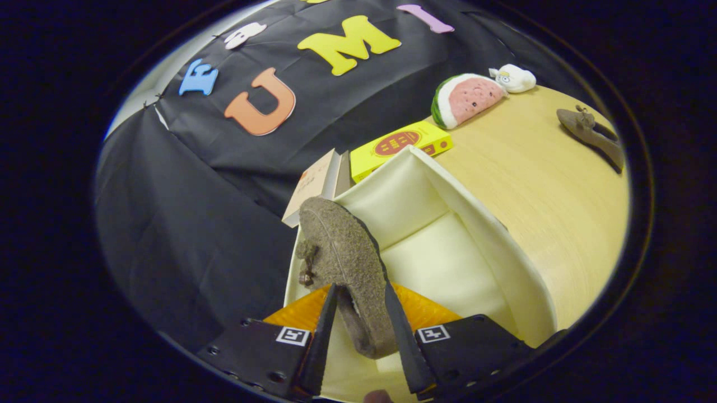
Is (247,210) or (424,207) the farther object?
(247,210)

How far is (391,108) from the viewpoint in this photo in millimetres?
657

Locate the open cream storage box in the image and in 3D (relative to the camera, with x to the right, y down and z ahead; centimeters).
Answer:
(448, 235), at (13.4, 5.7, 26.1)

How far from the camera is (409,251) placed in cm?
28.8

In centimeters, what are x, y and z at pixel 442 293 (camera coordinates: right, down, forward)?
(11.1, 14.5, 20.9)

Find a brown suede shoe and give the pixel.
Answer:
[344, 263]

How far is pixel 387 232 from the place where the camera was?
27.4 centimetres

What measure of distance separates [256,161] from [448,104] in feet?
2.73

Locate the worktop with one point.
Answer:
[549,184]

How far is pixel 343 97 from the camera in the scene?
60.9 centimetres

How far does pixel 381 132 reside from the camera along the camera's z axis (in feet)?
2.39

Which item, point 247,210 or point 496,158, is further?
point 247,210

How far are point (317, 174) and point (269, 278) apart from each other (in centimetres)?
67.2

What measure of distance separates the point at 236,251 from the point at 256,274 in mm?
166

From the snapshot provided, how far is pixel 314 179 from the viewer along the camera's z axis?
19.58 inches

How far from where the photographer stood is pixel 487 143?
0.34m

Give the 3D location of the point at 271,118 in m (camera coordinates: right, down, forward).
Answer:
(-0.401, -0.427, 0.627)

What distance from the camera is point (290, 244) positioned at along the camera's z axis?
0.92 meters

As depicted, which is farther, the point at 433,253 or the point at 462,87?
the point at 462,87

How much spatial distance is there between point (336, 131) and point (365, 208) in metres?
0.61
